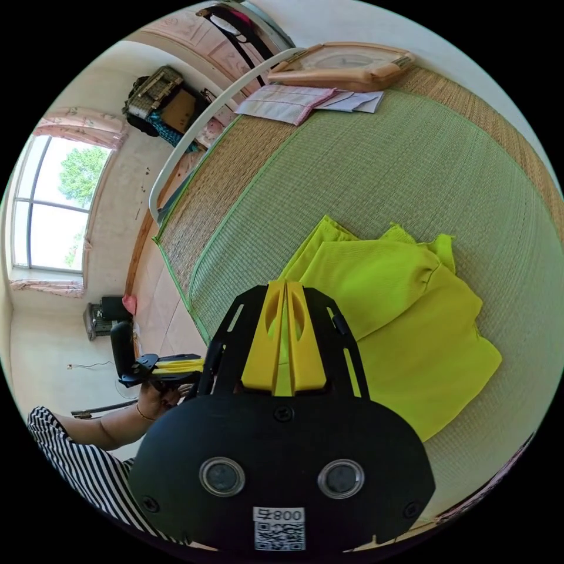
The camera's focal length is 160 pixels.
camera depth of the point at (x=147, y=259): 227.6 cm
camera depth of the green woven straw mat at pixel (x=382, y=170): 23.3 cm
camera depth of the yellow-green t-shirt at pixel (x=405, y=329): 18.1 cm
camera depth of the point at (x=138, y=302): 244.5 cm
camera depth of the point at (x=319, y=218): 28.9 cm
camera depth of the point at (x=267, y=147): 34.5 cm
